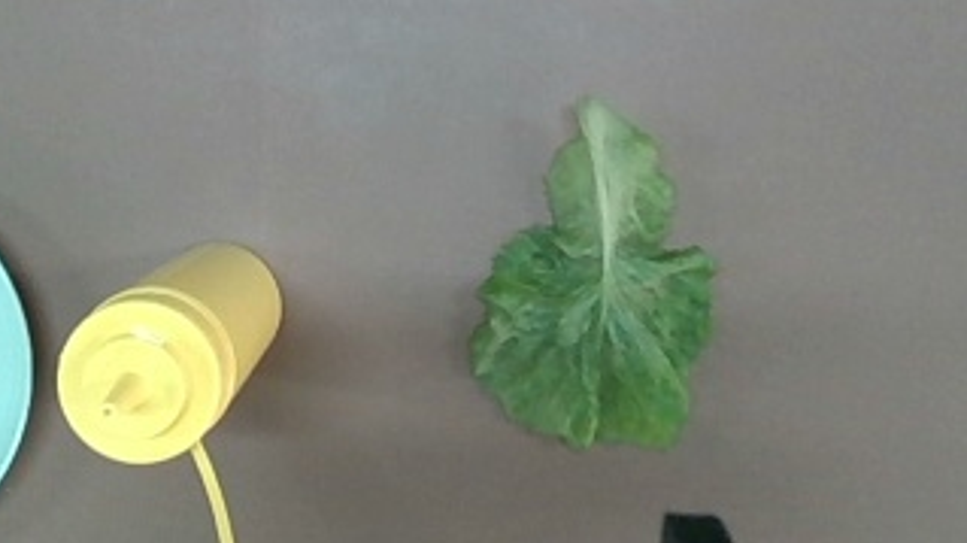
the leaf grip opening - 109 mm
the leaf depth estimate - 577 mm
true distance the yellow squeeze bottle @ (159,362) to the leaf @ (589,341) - 236 mm
